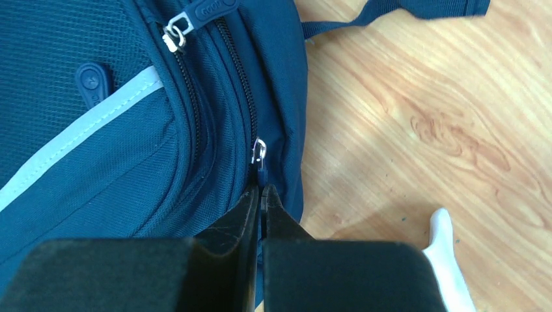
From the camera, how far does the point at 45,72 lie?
0.129 meters

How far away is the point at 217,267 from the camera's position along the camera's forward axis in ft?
0.150

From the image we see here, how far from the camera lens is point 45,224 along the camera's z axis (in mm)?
138

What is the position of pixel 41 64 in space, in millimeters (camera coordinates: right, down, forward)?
(-109, -42, 130)

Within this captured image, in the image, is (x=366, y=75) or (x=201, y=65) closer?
(x=201, y=65)

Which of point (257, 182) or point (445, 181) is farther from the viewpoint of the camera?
point (445, 181)

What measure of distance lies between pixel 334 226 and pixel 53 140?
195mm

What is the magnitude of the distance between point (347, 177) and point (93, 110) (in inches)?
6.96

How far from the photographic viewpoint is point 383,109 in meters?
0.214

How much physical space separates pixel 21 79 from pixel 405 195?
0.827ft

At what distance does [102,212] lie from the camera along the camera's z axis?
13.1 cm

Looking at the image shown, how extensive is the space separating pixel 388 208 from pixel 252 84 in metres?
0.154

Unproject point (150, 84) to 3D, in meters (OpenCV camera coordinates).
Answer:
(-0.051, -0.029, 0.116)

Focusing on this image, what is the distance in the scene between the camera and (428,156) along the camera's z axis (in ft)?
0.705

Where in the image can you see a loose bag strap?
[375, 9]

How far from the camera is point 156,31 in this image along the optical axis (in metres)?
0.111

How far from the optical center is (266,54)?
0.474ft

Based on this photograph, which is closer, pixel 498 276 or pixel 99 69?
pixel 99 69
